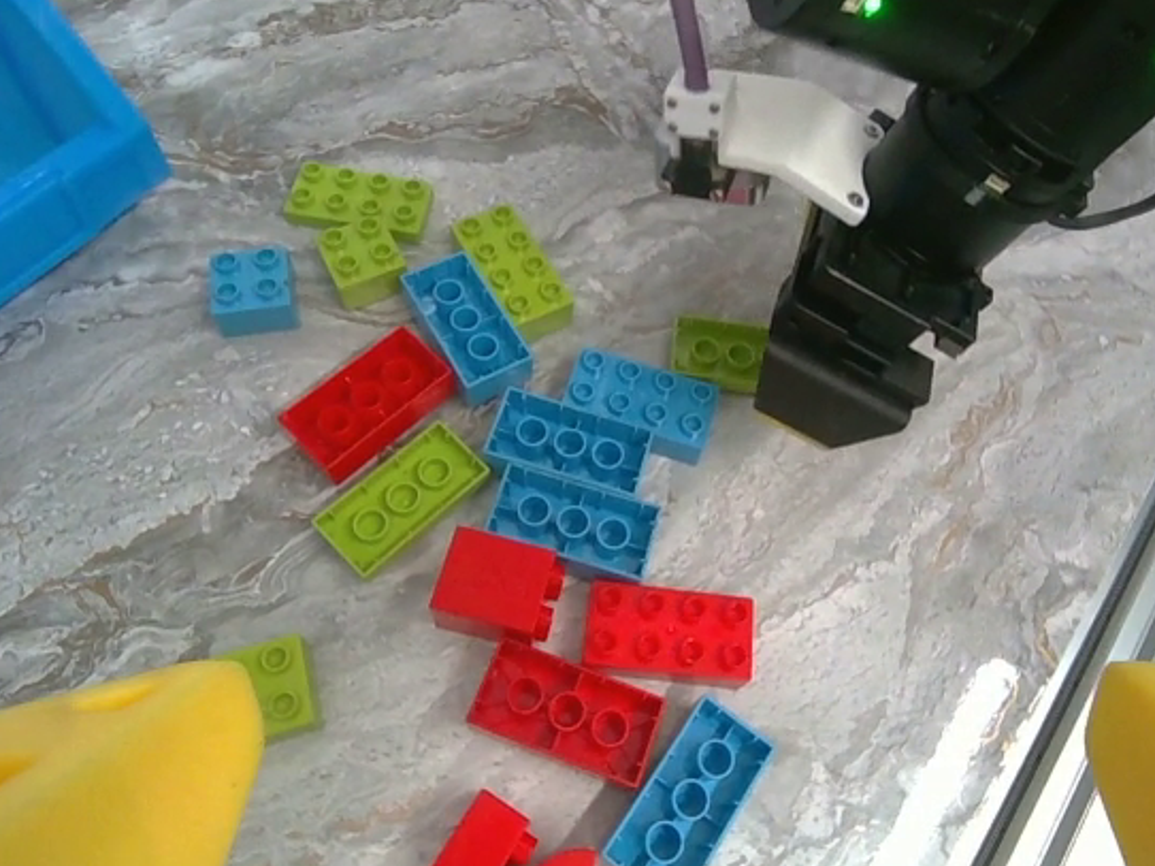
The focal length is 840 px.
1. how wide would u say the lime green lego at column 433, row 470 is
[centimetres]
3.2
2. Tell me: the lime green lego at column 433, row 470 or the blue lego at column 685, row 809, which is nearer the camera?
blue lego
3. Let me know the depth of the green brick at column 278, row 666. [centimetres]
28.9
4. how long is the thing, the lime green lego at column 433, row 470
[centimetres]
6.3
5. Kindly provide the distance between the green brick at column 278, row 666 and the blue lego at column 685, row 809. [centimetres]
15.0
